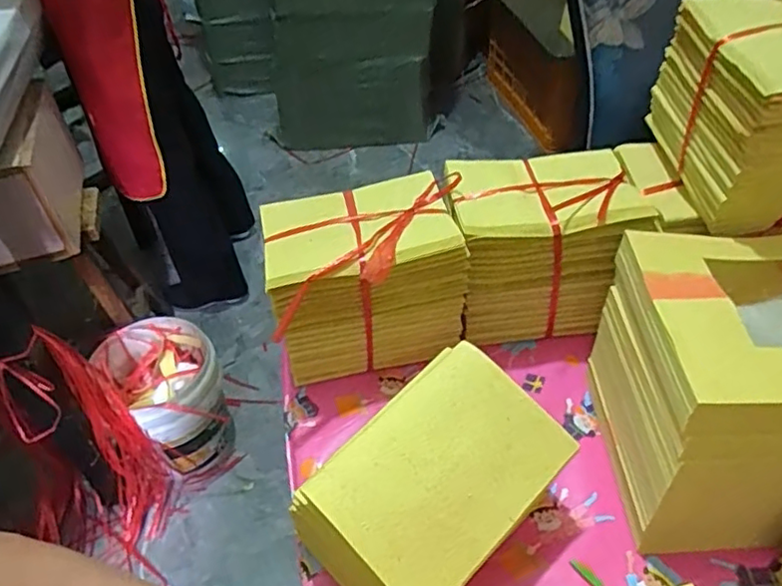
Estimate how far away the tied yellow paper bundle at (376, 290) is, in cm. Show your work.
Endpoints: (266, 292), (468, 252)
Actual size ~ 18.9 cm
Size in pixels = sqrt((468 - 266)**2 + (292 - 252)**2) = 206 px
Focal length ~ 620 px
Distance from the camera = focal length * actual size / size in pixels = 620 * 18.9 / 206 = 56.9 cm
